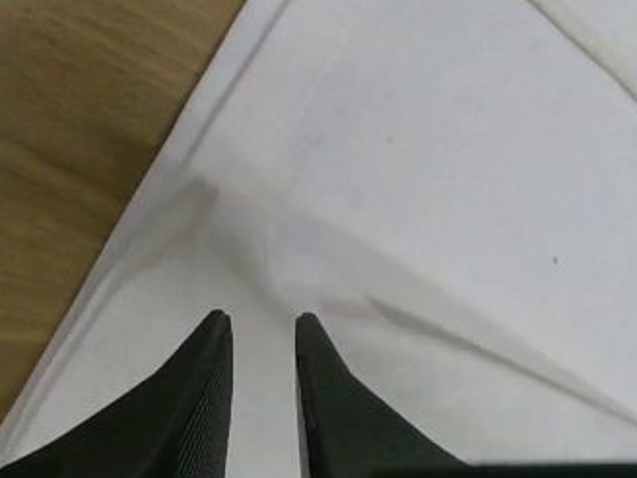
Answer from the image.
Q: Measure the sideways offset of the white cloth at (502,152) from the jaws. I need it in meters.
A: Something like 0.071 meters right.
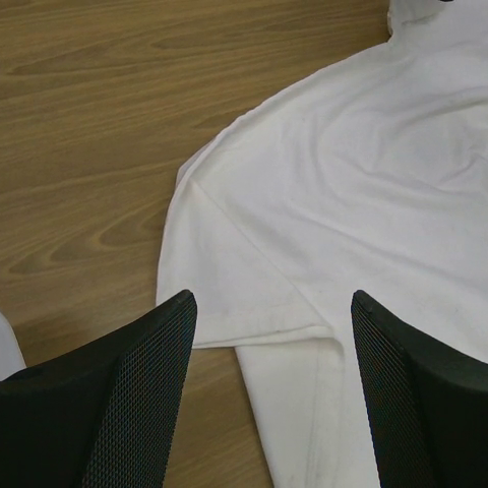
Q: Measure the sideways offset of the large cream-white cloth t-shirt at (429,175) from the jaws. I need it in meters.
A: Something like 0.146 meters right.
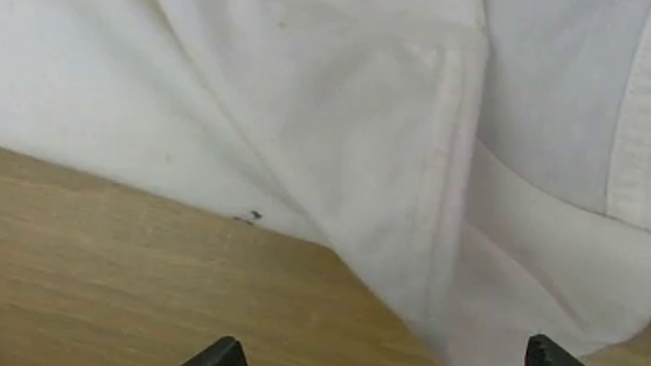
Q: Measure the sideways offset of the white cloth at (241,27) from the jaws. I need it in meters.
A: Something like 0.038 meters left.
